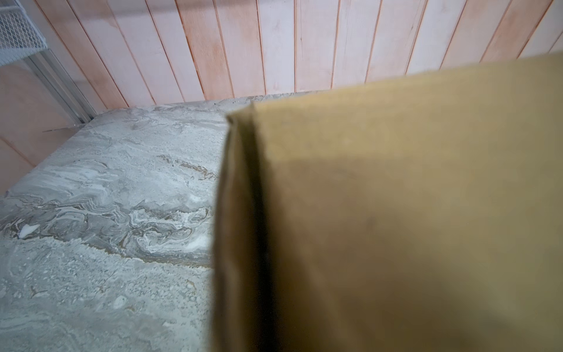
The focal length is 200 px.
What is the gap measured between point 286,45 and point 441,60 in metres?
0.303

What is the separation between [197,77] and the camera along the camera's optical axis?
1.371 ft

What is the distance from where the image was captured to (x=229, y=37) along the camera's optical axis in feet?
1.218

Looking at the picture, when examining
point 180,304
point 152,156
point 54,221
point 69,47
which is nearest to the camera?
point 180,304

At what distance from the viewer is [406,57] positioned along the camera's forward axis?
38.3cm

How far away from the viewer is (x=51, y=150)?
397mm

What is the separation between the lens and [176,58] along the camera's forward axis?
39.5 centimetres

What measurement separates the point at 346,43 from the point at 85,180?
19.23 inches

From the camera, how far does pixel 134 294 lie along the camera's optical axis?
0.178m

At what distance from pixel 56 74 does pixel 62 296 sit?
1.461 ft

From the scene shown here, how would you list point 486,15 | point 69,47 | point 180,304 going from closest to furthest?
point 180,304 < point 486,15 < point 69,47

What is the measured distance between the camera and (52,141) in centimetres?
39.7

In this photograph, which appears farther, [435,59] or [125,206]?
[435,59]

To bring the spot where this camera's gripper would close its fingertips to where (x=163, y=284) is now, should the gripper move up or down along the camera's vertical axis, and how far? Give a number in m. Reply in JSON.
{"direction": "down", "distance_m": 0.038}

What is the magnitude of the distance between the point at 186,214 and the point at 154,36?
1.137 ft

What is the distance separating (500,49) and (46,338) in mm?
734

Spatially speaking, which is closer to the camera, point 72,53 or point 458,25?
point 458,25

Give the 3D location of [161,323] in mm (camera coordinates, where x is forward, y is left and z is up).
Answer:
(161, 93, -108)

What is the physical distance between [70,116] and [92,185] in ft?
0.905

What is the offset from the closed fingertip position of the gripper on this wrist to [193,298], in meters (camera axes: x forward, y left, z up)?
(0.077, 0.070, -0.044)

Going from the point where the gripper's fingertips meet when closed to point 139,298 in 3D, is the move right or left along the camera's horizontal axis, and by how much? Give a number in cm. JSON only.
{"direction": "left", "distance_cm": 12.0}

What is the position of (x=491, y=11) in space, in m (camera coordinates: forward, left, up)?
(0.338, -0.370, 0.271)

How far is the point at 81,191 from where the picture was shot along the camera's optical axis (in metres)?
0.277

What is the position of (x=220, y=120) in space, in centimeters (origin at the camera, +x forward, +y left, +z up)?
(37.2, 10.5, 10.7)

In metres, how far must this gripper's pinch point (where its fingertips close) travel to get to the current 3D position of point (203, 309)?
0.105

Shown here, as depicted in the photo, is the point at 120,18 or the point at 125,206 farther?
the point at 120,18

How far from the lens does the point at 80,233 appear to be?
0.228 m
